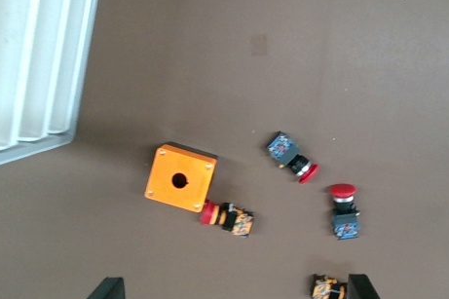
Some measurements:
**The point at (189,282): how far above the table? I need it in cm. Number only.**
0.0

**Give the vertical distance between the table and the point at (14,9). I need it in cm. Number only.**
15.2

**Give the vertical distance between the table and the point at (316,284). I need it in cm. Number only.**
1.7

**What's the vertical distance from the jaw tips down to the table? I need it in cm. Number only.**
40.0

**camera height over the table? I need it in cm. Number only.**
55.4

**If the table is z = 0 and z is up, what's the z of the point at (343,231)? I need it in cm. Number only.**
2.4

